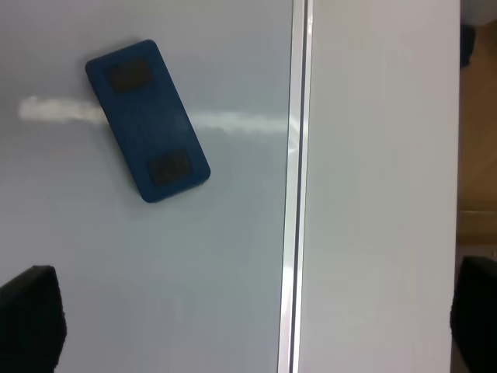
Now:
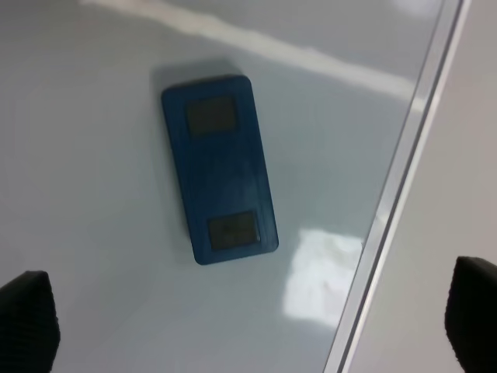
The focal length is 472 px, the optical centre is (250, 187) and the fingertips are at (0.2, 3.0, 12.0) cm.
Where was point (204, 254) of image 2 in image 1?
[150, 192]
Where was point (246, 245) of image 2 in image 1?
[184, 178]
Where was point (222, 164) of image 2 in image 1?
[148, 113]
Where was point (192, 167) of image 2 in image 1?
[123, 120]
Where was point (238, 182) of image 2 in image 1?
[165, 126]
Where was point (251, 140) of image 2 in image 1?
[167, 88]
